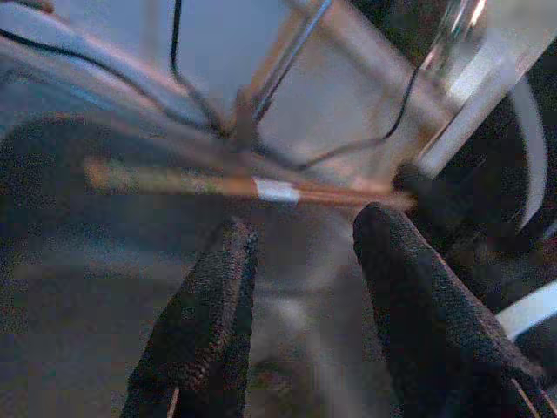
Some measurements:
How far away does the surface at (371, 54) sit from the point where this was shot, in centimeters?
It's 50 cm away.
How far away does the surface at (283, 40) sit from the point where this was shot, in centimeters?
It's 43 cm away.
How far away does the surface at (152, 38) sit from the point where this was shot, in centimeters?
It's 38 cm away.
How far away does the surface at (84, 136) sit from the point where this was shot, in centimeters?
It's 32 cm away.
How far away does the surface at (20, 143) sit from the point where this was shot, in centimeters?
It's 25 cm away.
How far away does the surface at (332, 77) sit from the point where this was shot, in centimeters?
It's 50 cm away.
